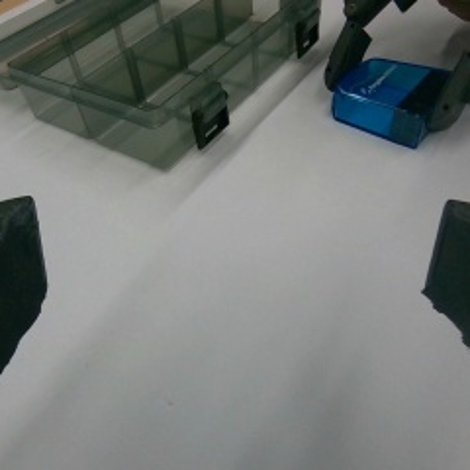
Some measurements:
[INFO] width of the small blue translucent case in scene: 0.056 metres.
